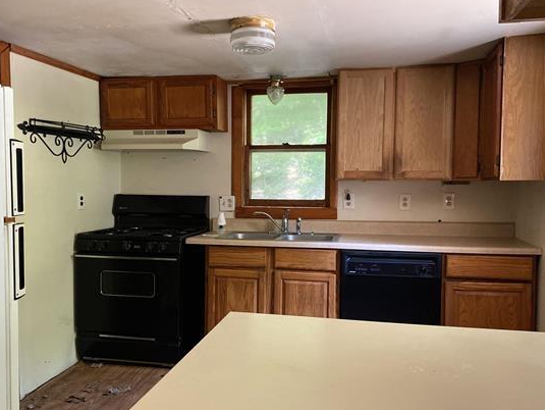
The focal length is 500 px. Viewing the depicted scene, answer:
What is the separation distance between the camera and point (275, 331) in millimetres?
1243

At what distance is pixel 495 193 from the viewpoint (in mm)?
3412

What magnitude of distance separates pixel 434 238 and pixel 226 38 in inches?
73.5

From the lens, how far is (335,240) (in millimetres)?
3257

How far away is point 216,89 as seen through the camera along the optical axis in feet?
11.6

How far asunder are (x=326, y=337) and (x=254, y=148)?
2.74 m

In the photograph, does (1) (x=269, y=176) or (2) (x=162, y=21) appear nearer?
(2) (x=162, y=21)

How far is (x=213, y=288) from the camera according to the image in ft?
10.9

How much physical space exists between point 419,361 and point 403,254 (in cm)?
200

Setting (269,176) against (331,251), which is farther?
(269,176)

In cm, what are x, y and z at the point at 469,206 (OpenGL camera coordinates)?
(136, -1, -346)

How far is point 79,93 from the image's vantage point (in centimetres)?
340

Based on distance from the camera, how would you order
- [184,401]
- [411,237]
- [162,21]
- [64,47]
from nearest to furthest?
[184,401] < [162,21] < [64,47] < [411,237]

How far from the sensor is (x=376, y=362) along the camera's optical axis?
1.04 m

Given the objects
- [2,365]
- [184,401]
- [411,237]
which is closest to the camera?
[184,401]

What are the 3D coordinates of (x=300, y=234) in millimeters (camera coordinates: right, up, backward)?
(199, -211, -3593)

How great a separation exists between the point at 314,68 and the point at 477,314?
1.87m

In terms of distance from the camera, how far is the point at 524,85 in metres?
2.66

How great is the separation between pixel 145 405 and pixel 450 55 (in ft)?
9.21

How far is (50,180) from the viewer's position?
3069mm

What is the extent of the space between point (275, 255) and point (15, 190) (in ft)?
5.65

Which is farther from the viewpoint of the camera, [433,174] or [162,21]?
[433,174]

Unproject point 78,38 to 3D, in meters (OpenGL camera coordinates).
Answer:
(-1.03, 0.89, -2.66)
